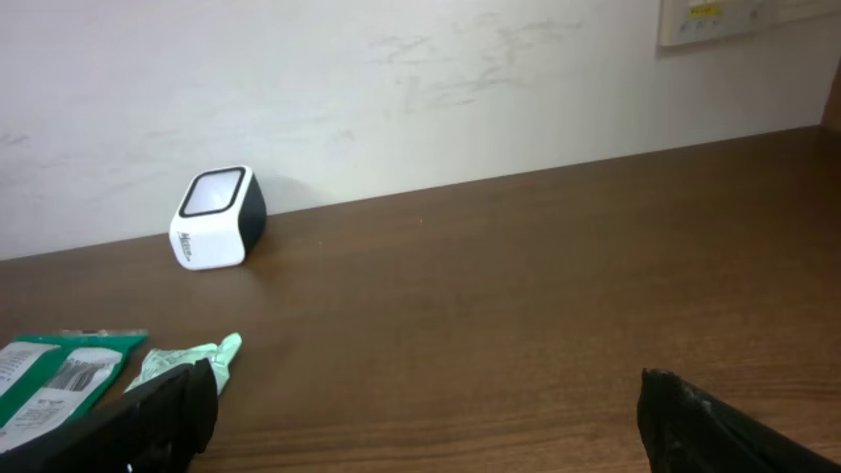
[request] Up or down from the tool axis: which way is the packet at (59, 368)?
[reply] It's down.
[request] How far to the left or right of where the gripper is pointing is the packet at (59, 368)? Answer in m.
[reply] 0.313 m left or so.
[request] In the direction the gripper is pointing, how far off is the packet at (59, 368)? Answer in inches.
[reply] The packet at (59, 368) is 8.4 in ahead.
